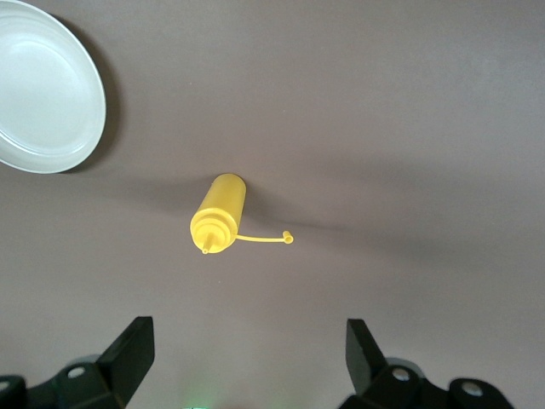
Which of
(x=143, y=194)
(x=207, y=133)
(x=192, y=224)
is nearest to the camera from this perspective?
(x=192, y=224)

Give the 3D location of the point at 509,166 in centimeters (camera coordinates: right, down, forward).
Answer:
(31.5, -5.3, 43.8)

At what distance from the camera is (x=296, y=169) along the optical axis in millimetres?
446

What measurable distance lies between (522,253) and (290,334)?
0.375 metres

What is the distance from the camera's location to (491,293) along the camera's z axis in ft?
1.672

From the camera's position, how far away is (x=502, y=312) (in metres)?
0.521

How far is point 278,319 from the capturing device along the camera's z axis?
0.539m

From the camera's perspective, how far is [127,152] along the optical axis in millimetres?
446

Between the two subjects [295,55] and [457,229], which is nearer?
[295,55]

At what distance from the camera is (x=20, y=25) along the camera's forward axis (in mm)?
382

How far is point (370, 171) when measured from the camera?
445 millimetres

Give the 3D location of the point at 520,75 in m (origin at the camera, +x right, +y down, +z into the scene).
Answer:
(0.299, -0.159, 0.397)

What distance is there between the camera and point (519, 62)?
1.287 feet

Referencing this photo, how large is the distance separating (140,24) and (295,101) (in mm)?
206

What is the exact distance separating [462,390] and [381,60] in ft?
1.261

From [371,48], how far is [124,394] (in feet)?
1.346

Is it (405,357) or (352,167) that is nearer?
(352,167)

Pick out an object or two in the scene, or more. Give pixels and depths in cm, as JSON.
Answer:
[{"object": "mustard bottle", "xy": [219, 213], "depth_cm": 32.7}]
